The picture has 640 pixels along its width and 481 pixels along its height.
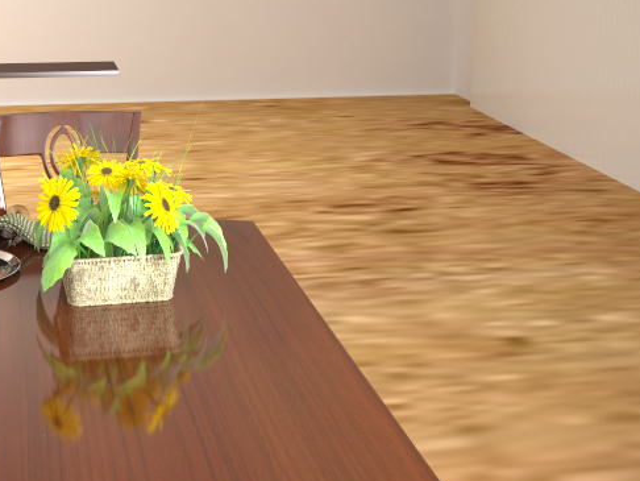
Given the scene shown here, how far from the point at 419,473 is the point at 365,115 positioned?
582 centimetres

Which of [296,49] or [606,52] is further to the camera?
[296,49]

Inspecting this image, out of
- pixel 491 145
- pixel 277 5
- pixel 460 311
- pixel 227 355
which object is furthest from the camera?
pixel 277 5

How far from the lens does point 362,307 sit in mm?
4073

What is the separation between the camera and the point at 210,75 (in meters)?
7.47

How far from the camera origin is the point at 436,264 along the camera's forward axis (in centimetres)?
454

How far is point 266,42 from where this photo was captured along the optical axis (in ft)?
24.6

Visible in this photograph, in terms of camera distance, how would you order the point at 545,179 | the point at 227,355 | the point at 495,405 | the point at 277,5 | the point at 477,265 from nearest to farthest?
the point at 227,355 → the point at 495,405 → the point at 477,265 → the point at 545,179 → the point at 277,5

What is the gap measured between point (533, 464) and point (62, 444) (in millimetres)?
1870

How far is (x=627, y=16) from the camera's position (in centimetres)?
559

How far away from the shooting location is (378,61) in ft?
25.4

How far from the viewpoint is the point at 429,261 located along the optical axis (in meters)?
4.56

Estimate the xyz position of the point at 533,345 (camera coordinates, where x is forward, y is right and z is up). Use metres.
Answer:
(3.82, 0.67, -0.32)

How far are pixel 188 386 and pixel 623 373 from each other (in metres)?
2.30

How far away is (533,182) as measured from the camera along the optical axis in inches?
226

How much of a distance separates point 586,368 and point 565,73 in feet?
9.52

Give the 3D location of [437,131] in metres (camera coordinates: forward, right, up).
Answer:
(6.78, 0.68, 0.63)

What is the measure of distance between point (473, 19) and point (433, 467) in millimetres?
4946

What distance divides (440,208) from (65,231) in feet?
11.6

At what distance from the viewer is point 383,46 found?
25.4 ft

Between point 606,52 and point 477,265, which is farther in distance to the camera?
point 606,52

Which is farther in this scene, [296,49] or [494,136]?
[296,49]

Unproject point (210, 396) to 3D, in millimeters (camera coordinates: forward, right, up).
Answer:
(1603, -149, -206)
